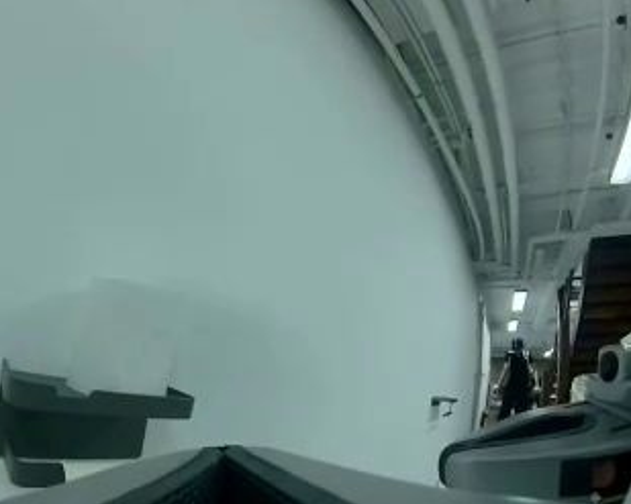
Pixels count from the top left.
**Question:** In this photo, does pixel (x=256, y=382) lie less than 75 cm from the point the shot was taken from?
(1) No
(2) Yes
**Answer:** 2

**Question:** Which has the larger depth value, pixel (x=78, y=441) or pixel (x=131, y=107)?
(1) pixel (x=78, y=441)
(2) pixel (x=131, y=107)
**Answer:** 2

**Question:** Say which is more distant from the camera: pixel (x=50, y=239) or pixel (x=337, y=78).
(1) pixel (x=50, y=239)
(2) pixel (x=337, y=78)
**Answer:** 2

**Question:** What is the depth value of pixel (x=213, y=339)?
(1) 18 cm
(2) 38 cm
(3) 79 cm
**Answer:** 2

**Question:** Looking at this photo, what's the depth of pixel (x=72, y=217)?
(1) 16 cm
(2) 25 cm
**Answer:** 2

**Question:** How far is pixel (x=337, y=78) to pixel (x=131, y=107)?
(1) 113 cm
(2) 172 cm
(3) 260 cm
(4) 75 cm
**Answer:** 4

